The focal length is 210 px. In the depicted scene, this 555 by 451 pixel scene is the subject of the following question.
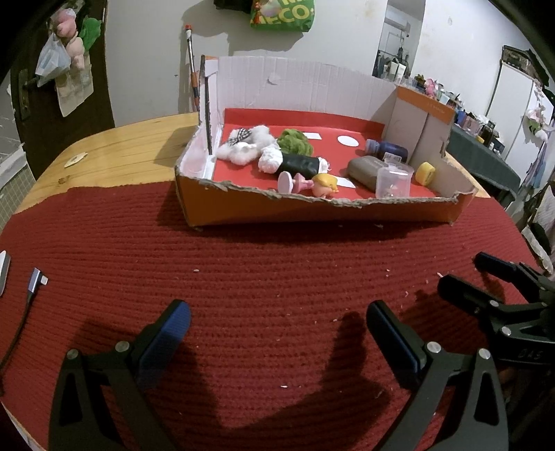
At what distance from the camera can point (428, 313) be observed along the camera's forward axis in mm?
115

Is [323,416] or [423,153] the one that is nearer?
[323,416]

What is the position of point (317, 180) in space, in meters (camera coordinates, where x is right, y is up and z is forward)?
(0.031, 0.046, 0.156)

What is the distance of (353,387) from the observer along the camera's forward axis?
0.09 m

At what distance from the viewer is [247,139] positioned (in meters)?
0.20

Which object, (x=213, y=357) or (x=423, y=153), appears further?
(x=423, y=153)

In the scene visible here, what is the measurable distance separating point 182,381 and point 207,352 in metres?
0.02

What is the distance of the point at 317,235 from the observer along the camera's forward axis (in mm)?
152

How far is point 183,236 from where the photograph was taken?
142 mm

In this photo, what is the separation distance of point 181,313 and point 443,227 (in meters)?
0.24

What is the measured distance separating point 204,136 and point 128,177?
10.2 centimetres

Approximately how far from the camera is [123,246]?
0.13m

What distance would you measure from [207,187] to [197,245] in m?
0.05

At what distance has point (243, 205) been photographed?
0.376 ft

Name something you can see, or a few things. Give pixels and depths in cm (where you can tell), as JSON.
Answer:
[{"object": "white plush", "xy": [242, 147], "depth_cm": 18.0}, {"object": "cable plug", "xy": [37, 277]}, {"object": "grey case", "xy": [364, 170], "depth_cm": 18.5}, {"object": "blue bottle", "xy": [387, 147], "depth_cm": 22.7}, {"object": "green fuzzy toy", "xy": [295, 140], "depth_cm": 19.6}, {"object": "orange cardboard box", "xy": [312, 210], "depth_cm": 11.7}]

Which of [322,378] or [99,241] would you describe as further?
[99,241]

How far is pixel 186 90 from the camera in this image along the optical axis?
3.239ft

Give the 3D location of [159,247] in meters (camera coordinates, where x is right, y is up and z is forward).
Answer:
(-0.083, -0.005, 0.133)
